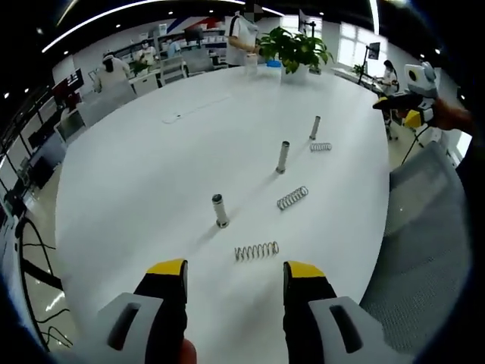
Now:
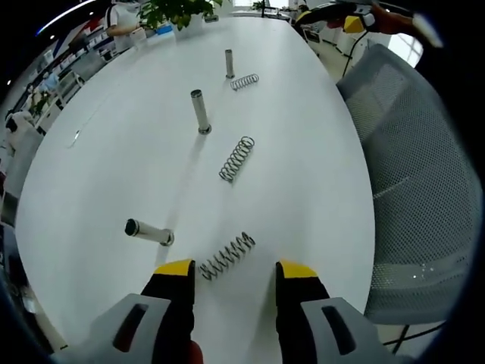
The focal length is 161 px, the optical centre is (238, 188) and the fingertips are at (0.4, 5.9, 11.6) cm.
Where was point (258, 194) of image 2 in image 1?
[295, 225]
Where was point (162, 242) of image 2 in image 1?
[219, 223]
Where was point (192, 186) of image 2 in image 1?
[256, 201]
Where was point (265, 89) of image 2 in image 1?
[333, 159]
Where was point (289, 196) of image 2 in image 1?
[314, 236]
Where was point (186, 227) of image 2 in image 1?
[240, 223]
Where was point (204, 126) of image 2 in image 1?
[281, 167]
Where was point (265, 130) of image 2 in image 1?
[319, 189]
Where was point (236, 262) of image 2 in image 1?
[261, 257]
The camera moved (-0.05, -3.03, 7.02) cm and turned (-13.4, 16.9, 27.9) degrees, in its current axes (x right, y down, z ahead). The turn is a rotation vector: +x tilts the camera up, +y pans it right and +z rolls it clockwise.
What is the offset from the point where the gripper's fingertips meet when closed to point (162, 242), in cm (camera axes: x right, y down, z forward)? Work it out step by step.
Match in image 1: (219, 223)
Lens distortion: too large to triangulate
Depth ≈ 12.6 cm
Right of the camera ≈ -6.8 cm
Down from the camera ≈ 4.7 cm
Offset = (right, down, depth) − fingertips = (-6.8, 4.7, 12.6) − (0.4, 5.9, 11.6) = (-7.2, -1.2, 1.0) cm
Would closing now pinch that exact spot? no
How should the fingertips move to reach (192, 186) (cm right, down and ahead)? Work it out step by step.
Match in image 1: (256, 201)
Lens distortion: small
With the camera's turn undone = (256, 201) rotated by (13.4, -16.9, -27.9) degrees = (205, 166)
Shift in y = 166 − 186 = -20 px
Pixels from centre = 166 − 188 = -22 px
Depth = (focal length × move down − pixels from centre × move ahead) ÷ shift = (161 × (-3.03) − (-22) × 7.02) ÷ (-20) = (-487.83 − (-154.44)) ÷ (-20) = -333.39 ÷ (-20) = 16.7 cm
Right of the camera = (x − centre x) × depth ÷ focal length = (192 − 238) × 16.7 ÷ 161 = -4.8 cm
Down from the camera = (y − centre y) × depth ÷ focal length = (186 − 188) × 16.7 ÷ 161 = -0.2 cm
Offset = (right, down, depth) − fingertips = (-4.8, -0.2, 16.7) − (0.4, 5.9, 11.6) = (-5.2, -6.1, 5.1) cm
Would closing now pinch that exact spot? no
